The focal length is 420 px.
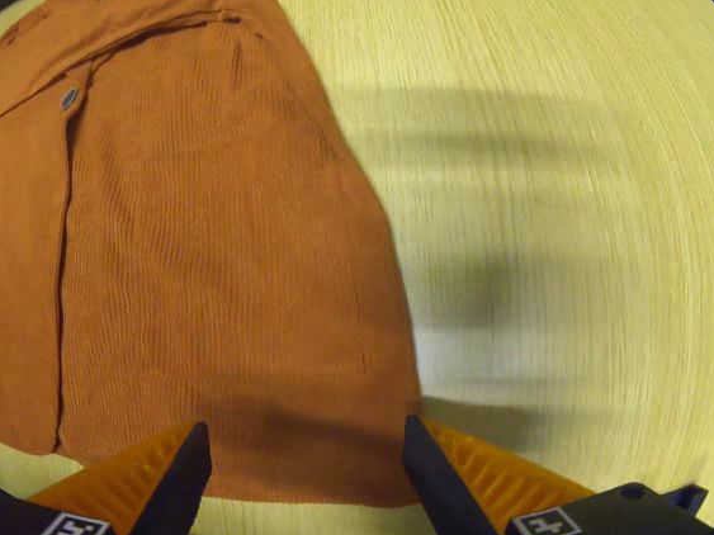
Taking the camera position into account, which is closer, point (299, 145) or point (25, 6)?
point (299, 145)

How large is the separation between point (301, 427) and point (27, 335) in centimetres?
20.1

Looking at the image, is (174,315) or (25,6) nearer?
(174,315)

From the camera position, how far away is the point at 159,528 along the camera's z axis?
0.254ft

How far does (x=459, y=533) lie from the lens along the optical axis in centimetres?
8.5

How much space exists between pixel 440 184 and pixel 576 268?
8.1 centimetres

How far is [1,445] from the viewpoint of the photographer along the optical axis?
8.04 inches

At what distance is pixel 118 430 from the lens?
0.19 m

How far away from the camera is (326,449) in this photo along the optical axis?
172mm

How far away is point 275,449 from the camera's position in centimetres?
17.5

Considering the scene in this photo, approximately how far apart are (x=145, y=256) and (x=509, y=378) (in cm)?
20.1

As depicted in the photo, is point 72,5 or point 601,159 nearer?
point 601,159

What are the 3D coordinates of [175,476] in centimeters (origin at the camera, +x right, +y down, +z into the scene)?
(-5.2, 7.2, 9.8)

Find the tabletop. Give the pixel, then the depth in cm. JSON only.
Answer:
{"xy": [608, 176], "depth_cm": 18.0}

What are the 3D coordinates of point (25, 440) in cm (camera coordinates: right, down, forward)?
(-22.7, 14.3, 19.1)

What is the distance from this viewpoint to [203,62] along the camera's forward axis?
224mm

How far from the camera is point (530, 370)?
17.1cm

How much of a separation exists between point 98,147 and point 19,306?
139mm
